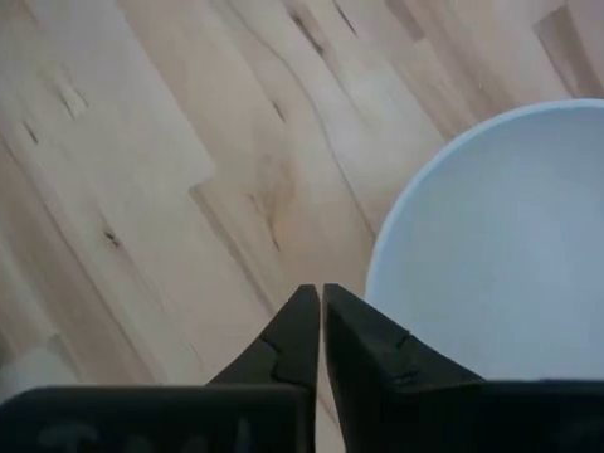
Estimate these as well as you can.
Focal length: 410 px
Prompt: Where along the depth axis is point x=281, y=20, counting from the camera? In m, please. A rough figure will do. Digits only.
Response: 0.22

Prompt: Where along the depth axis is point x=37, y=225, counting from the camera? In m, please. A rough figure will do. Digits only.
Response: 0.23

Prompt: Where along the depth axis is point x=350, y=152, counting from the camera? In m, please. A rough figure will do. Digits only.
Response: 0.22

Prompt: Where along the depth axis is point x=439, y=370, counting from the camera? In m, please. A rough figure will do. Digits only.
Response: 0.06

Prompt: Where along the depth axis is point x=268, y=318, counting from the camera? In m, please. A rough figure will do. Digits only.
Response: 0.23

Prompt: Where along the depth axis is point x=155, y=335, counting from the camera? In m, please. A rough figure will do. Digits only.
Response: 0.23

